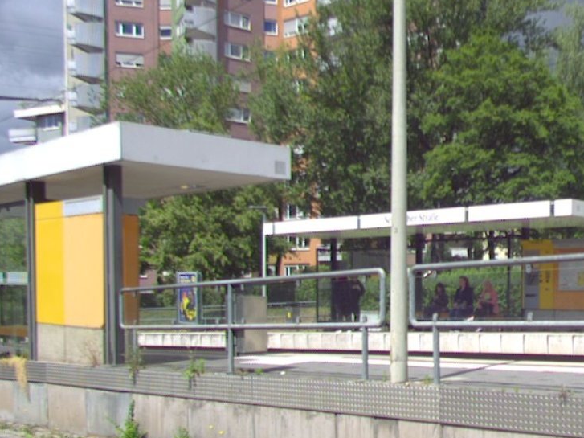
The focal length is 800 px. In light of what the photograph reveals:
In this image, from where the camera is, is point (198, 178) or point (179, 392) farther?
point (198, 178)

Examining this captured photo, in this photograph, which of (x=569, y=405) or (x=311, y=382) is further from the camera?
(x=311, y=382)

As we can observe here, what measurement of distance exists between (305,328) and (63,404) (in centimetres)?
497

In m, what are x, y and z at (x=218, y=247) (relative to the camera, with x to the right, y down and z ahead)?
(-3.71, 1.54, 44.65)

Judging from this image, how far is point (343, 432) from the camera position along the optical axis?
21.1 feet

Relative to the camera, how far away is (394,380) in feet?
20.4

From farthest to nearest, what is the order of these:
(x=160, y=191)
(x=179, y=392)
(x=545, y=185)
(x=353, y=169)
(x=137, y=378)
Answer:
(x=353, y=169) > (x=545, y=185) > (x=160, y=191) > (x=137, y=378) > (x=179, y=392)

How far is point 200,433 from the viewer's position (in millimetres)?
8162

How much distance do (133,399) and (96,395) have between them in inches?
35.8

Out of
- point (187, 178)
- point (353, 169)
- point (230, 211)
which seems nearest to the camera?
point (187, 178)

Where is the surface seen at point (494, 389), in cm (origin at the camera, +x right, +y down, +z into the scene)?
(140, 114, 540)

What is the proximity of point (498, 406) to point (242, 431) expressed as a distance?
3091 millimetres

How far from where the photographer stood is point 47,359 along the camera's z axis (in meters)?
11.4

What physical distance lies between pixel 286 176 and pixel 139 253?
6.75 feet

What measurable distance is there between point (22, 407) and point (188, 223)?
33023 mm

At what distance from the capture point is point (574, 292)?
16974 millimetres

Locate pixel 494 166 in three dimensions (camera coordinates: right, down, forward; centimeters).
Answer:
(952, -250, 3732)

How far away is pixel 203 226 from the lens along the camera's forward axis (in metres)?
45.3

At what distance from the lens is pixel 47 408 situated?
36.9ft

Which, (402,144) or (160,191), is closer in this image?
(402,144)

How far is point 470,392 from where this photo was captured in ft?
17.7

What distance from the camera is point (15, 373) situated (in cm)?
1193

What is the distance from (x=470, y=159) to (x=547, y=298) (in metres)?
22.0
